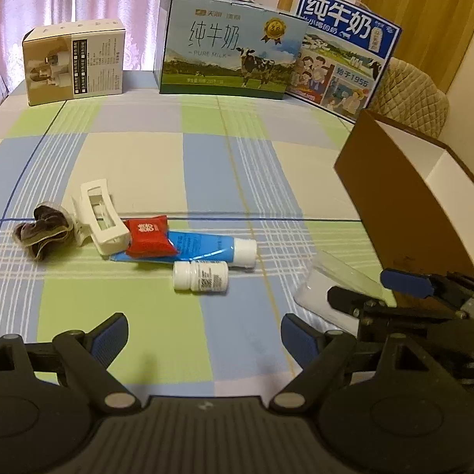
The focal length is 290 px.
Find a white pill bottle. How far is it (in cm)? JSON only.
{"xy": [201, 276], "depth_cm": 25.0}
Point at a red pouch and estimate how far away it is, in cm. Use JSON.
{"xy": [149, 237], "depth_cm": 25.6}
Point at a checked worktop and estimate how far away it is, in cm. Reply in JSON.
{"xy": [175, 163], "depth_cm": 37.4}
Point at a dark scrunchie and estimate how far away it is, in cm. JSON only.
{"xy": [44, 229], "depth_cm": 22.8}
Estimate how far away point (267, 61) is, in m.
0.487
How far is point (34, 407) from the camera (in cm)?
5.0
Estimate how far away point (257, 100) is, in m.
0.550
